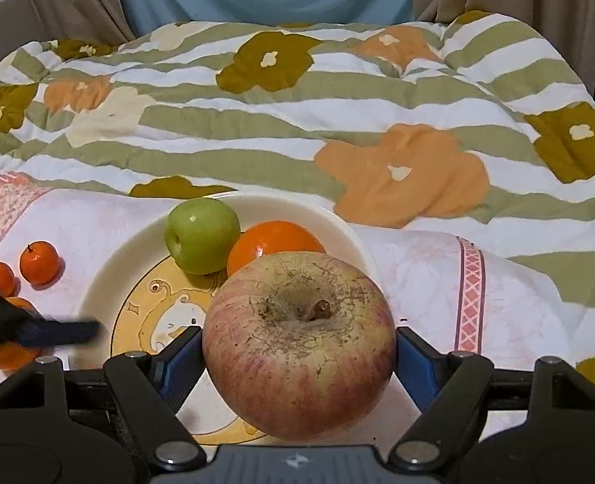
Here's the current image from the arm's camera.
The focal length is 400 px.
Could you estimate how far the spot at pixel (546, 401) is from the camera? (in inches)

2.6 inches

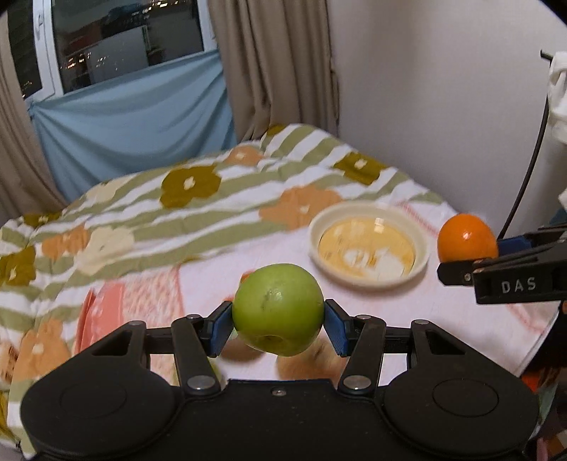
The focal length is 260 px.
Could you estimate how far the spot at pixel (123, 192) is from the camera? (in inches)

40.4 inches

